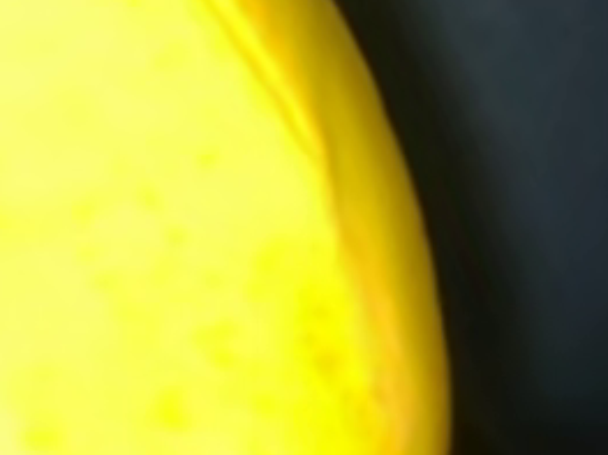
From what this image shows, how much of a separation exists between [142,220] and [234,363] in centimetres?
1.1

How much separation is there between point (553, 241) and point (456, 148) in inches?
0.52

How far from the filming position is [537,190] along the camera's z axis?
127 mm

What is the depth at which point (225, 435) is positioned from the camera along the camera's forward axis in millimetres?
91

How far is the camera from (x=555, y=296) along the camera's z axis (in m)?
0.13

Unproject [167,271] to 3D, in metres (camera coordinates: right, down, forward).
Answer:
(-0.008, 0.003, 0.087)

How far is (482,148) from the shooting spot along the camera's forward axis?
125 mm

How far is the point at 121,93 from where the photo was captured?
8.3cm

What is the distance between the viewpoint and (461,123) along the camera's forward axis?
0.12 m

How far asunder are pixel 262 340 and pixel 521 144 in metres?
0.04

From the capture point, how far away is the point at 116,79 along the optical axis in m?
0.08

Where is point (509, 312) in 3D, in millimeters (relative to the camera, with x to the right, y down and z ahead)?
(18, 8, 131)

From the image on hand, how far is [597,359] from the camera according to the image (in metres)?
0.13

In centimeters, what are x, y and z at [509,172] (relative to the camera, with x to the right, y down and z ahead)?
(1.8, -0.5, 12.6)

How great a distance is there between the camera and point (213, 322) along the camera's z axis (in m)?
0.09
